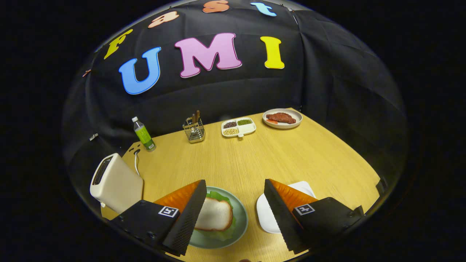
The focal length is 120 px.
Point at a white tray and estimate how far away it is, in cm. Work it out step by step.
Position in the image: (245, 129)
Edge pixels: (221, 131), (255, 124)
Apparent size = √((255 − 221)² + (131 − 124)²) = 35 px
Real size ≈ 15.7 cm
Depth = focal length × real size ÷ apparent size = 120 × 15.7 ÷ 35 = 53.8 cm
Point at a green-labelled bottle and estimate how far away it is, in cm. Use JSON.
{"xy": [139, 128], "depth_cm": 44.8}
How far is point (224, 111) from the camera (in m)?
0.69
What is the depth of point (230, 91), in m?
0.63
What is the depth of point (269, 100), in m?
0.71
